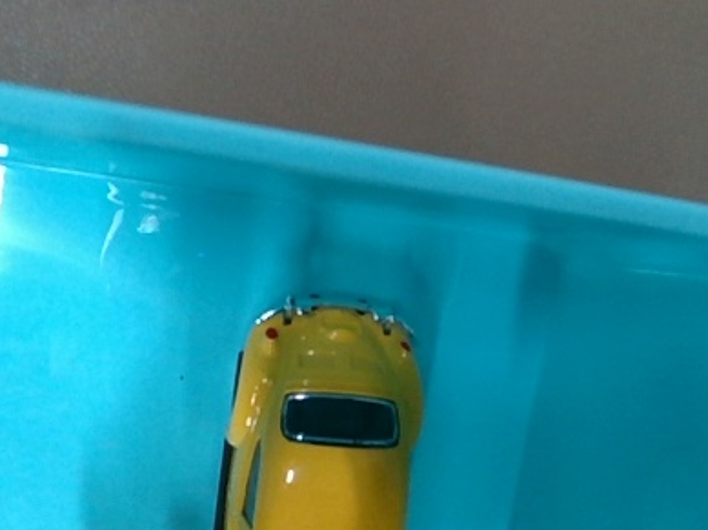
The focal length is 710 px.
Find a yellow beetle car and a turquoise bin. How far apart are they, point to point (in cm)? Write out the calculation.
Yellow beetle car: at (328, 399), depth: about 15.3 cm
Turquoise bin: at (679, 392), depth: about 15.0 cm
Gap across the image: about 7.5 cm
Depth gap = 15.3 - 15.0 = 0.3 cm
Total distance = sqrt(gap across the image^2 + depth gap^2) = sqrt(7.5^2 + 0.3^2) = 7.5 cm
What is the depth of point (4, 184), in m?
0.159
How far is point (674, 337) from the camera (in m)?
0.153
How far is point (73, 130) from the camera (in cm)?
8.2
